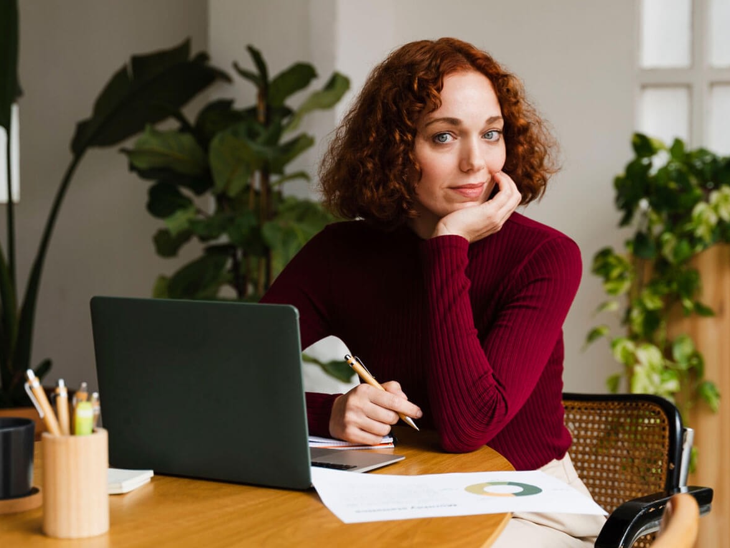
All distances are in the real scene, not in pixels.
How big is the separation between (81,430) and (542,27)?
2807mm

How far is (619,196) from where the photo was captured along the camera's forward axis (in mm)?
3111

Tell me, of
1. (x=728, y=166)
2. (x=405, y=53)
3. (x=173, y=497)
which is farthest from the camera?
(x=728, y=166)

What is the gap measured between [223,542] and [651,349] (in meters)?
2.38

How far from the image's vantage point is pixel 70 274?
162 inches

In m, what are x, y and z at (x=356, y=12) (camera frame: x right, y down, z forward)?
(-0.03, -0.96, 3.35)

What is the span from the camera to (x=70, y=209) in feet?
13.4

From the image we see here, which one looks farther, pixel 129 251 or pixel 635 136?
pixel 129 251

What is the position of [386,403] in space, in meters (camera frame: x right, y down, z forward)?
(0.03, 0.19, 1.36)

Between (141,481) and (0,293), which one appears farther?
(0,293)

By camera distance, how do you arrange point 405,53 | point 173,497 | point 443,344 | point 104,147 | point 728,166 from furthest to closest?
point 104,147, point 728,166, point 405,53, point 443,344, point 173,497

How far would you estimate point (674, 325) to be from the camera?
3120 millimetres

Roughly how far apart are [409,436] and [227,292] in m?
2.21

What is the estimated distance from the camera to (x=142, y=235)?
3959 millimetres

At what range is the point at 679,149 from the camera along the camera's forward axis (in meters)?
3.10

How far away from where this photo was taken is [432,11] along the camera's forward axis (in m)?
3.49

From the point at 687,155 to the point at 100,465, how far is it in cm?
262

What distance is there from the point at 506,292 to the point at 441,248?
158 mm

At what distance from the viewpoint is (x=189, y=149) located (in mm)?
3143

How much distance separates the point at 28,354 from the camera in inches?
130

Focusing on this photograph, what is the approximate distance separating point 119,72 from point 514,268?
7.25ft

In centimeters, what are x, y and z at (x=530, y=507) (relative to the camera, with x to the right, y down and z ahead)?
(19, 27, 106)

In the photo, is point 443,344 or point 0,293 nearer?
point 443,344
